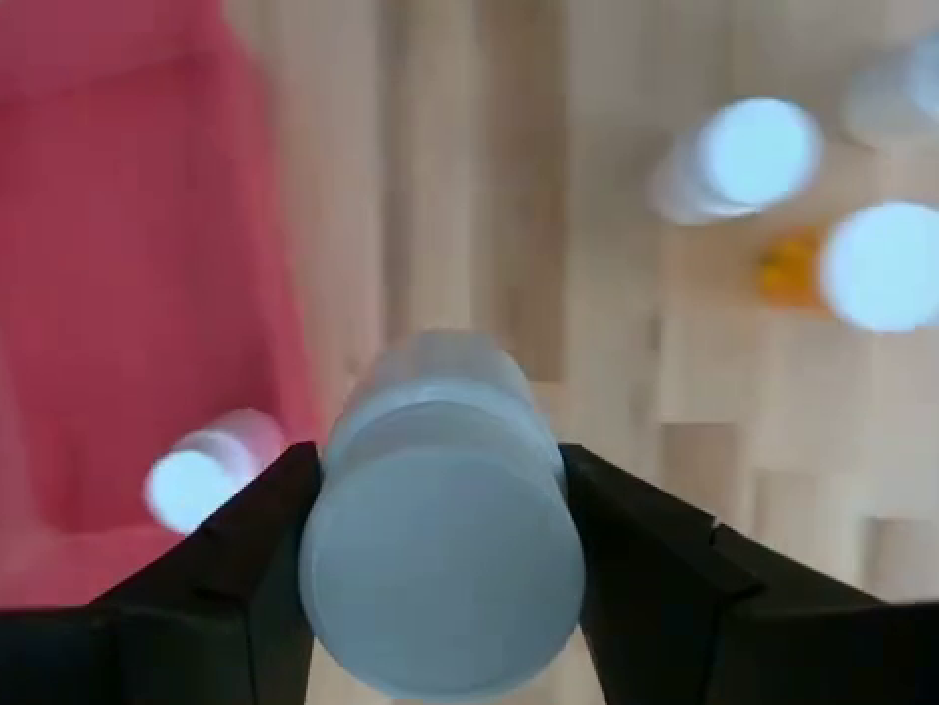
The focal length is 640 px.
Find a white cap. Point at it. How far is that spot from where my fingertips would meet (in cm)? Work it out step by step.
Where the fingertips would meet: pixel (448, 468), depth ≈ 10.9 cm
White cap: pixel (898, 249), depth ≈ 22.1 cm
Ahead = object depth - fingertip depth = 22.1 - 10.9 = 11.2 cm
Right of the fingertips ≈ 16.8 cm
Down from the fingertips ≈ -5.7 cm
Straight-line distance = sqrt(ahead^2 + right^2 + down^2) = sqrt(11.2^2 + 16.8^2 + (-5.7)^2) = 21.0 cm
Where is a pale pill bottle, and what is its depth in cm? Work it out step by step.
Location: (439, 547)
Opposite edges: (310, 518), (568, 518)
Apparent size = 568 - 310 = 258 px
Real size ≈ 3.0 cm
Distance from the camera = focal length * real size / apparent size = 640 * 3.0 / 258 = 7.4 cm
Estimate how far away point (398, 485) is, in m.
0.075
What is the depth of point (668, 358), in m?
0.299
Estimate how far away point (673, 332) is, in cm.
29.7
